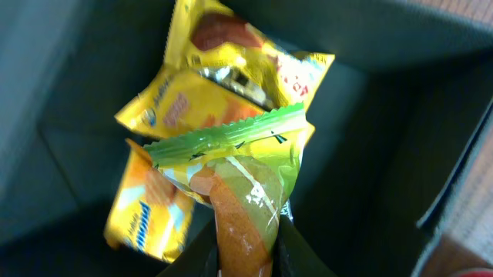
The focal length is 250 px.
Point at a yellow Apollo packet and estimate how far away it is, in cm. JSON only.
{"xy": [149, 218], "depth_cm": 16.3}
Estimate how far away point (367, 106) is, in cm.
17.0
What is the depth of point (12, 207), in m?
0.132
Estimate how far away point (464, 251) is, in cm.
15.4
